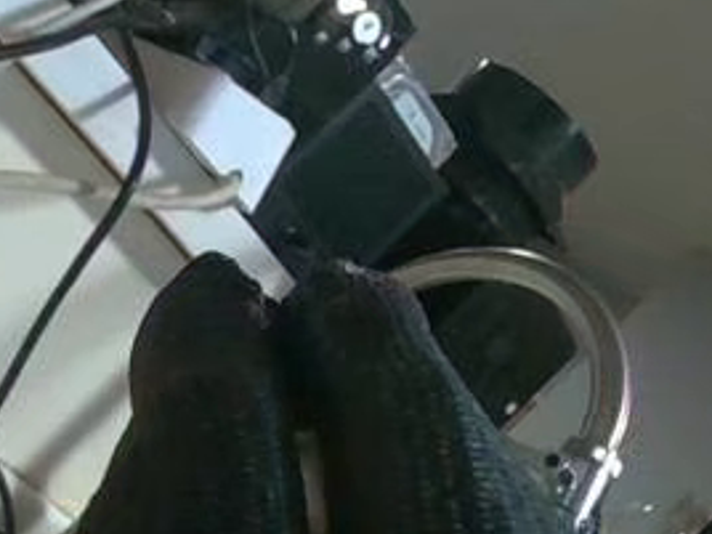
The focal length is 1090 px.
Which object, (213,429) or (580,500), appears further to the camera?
(580,500)

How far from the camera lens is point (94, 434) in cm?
62.4

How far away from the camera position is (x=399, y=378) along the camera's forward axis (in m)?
0.076

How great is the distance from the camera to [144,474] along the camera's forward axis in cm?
6.8

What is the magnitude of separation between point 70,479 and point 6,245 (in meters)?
0.162

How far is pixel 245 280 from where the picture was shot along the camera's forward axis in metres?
0.098

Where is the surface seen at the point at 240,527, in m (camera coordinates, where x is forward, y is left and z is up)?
(0.063, 0.007, -0.015)

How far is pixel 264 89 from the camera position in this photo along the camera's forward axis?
0.539 meters

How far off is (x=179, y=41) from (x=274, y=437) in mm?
492

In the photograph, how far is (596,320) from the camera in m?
0.502

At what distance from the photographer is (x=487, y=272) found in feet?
1.830

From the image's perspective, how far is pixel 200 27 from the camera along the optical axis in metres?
0.551

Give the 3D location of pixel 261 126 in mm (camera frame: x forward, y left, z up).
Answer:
(539, 49, 70)

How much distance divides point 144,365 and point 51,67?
433 millimetres

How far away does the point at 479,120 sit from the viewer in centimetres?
83.1

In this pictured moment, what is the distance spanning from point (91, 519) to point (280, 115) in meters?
0.500

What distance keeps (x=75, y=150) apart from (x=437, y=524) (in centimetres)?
49.9

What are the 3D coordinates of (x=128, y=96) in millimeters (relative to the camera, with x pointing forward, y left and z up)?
(512, 111, 83)

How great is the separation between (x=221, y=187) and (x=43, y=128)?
95 mm
